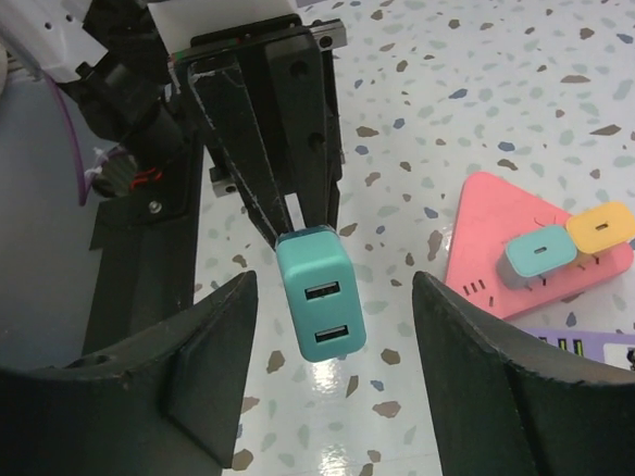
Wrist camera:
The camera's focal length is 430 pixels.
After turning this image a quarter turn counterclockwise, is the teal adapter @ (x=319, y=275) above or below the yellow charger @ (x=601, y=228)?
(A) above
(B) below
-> B
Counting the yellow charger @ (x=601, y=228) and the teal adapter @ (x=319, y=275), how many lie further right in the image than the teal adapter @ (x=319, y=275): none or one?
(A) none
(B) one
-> B
